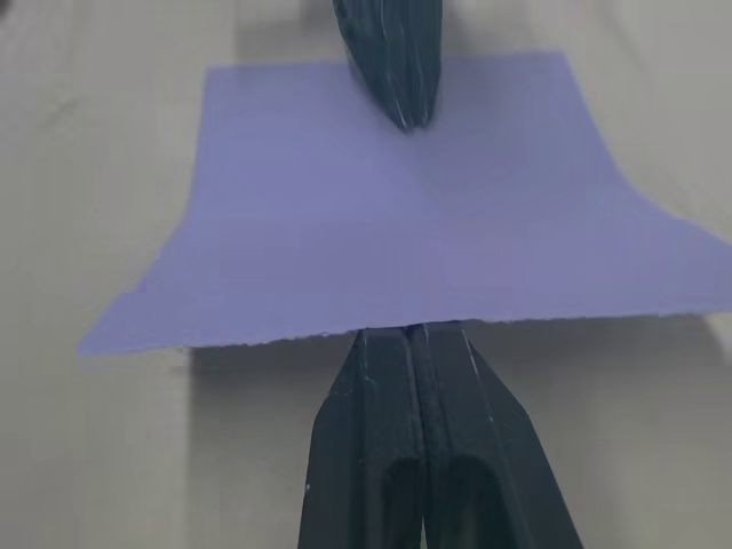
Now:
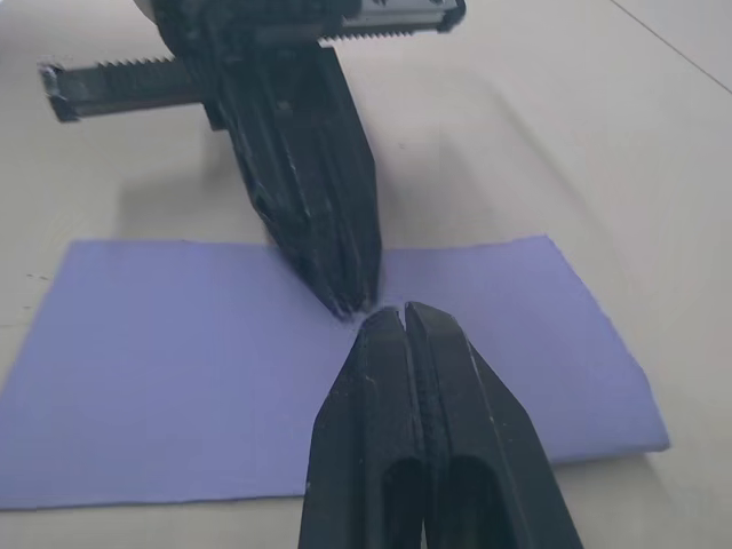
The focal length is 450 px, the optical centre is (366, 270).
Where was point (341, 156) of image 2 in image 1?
out of view
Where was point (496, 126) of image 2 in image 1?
out of view
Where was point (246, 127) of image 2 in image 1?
out of view
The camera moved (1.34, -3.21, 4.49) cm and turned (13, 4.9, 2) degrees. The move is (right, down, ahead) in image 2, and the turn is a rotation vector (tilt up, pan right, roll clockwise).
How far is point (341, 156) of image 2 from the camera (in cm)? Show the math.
Match in image 1: out of view, so can't triangulate
Depth ~ 11.9 cm
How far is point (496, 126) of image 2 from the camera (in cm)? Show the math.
Match in image 1: out of view, so can't triangulate
Depth ~ 19.6 cm
